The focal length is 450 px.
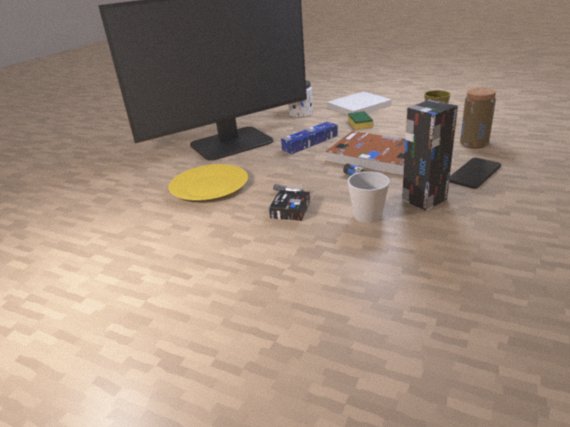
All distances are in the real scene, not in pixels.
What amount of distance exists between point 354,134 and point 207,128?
517mm

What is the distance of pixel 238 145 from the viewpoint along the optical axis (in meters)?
1.335

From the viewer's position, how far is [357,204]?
2.997 ft

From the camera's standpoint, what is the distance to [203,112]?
128.5cm

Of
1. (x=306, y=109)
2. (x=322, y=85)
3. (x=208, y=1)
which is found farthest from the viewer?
(x=322, y=85)

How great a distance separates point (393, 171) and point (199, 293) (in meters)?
0.585

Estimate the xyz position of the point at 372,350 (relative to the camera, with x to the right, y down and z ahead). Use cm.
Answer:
(12.5, 19.6, 64.3)

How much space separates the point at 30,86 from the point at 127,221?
168.4 cm

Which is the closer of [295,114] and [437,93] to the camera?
[437,93]

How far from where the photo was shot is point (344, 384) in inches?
23.55

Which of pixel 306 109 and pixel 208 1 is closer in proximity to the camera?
pixel 208 1

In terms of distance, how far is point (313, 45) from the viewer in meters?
2.604

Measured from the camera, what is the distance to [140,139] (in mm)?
1225

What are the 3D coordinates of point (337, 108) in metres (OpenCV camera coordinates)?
(0.180, -0.362, 1.550)

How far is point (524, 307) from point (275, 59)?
0.962 meters

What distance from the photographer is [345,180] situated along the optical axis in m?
1.106

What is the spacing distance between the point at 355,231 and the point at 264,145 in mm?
530

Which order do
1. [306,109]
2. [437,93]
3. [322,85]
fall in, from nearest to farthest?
1. [437,93]
2. [306,109]
3. [322,85]

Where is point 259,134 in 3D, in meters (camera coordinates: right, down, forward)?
(-0.078, -0.245, 1.398)

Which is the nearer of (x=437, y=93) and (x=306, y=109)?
(x=437, y=93)

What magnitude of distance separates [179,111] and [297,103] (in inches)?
16.85

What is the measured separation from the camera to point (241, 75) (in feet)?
4.256

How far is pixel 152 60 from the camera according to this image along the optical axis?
1.157 metres
